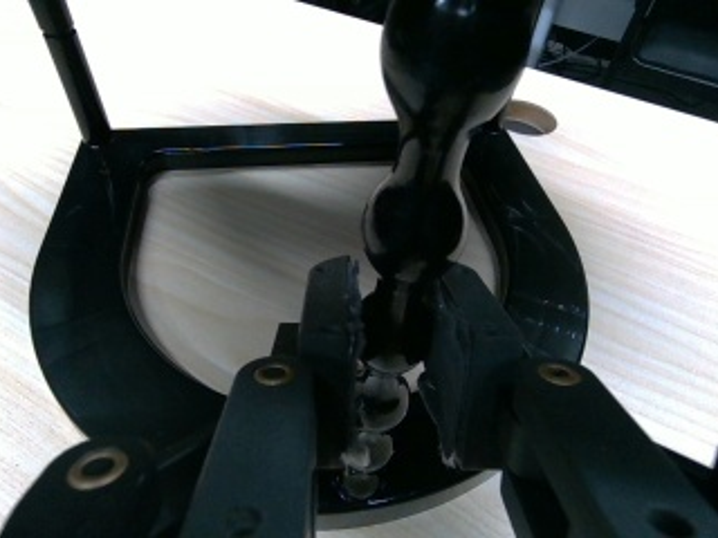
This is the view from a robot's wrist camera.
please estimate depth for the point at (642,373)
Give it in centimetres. 22.4 cm
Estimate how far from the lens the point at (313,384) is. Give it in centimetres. 7.3 cm
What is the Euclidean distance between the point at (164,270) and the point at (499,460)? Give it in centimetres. 20.3 cm
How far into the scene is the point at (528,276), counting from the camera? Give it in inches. 9.6 in
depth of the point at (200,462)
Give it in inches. 2.5 in
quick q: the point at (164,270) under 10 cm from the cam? no
